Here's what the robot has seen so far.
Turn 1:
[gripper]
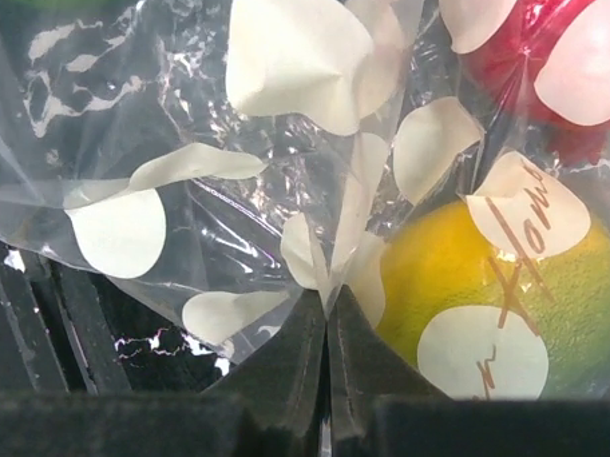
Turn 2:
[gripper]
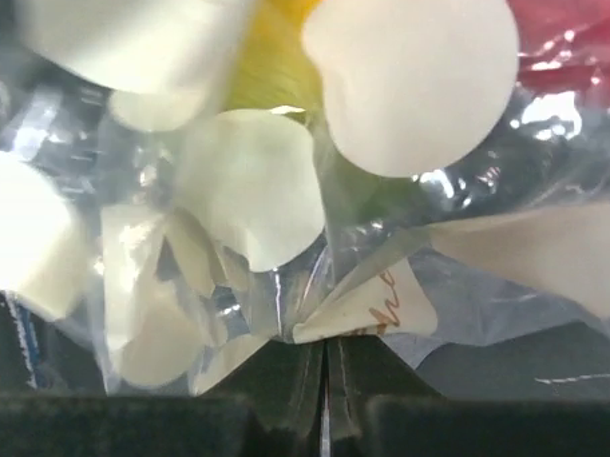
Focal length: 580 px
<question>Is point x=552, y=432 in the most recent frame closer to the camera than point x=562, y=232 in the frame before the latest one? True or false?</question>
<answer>True</answer>
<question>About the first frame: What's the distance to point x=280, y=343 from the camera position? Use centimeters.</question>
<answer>10.3 cm</answer>
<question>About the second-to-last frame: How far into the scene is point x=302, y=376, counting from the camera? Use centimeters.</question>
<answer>8.8 cm</answer>
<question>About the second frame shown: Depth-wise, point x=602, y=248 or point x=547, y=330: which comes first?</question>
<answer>Point x=602, y=248</answer>
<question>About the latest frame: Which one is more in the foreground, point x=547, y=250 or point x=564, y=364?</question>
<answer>Point x=547, y=250</answer>
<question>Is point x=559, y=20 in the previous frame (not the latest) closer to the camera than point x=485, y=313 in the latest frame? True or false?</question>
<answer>True</answer>
